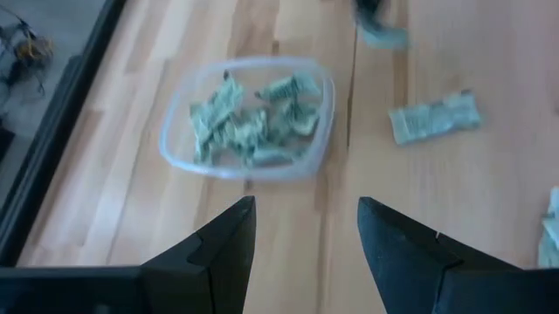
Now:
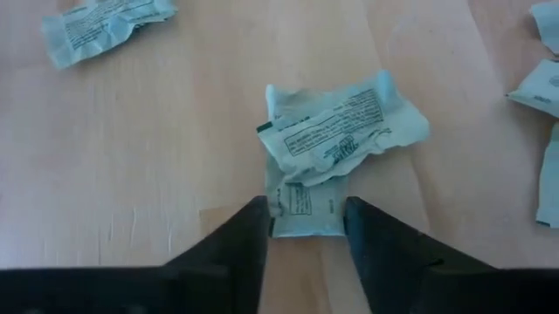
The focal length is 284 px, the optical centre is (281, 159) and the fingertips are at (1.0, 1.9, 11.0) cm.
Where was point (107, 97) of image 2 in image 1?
[424, 165]
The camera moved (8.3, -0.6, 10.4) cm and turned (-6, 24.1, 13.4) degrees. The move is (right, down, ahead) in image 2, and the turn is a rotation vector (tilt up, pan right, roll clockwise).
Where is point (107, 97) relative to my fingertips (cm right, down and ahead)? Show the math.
In image 1: (424, 165)
Lens distortion: small
With the camera's turn undone = (424, 165) rotated by (6, -24.1, -13.4) degrees = (290, 119)
Shift in x = 290 - 107 = 183 px
Pixels from centre = 290 - 281 = 9 px
Depth = (focal length × move right - pixels from centre × move ahead) / shift = (284 × 8.3 - 9 × 10.4) / 183 = (2357.2 - 93.6) / 183 = 2263.6 / 183 = 12.4 cm
Right of the camera = (x - centre x) × depth / focal length = (107 - 281) × 12.4 / 284 = -7.6 cm
Down from the camera = (y - centre y) × depth / focal length = (97 - 159) × 12.4 / 284 = -2.7 cm
Offset = (right, down, depth) - fingertips = (-7.6, -2.7, 12.4) - (1.0, 1.9, 11.0) = (-8.6, -4.6, 1.4) cm
Would closing now pinch that exact spot? no
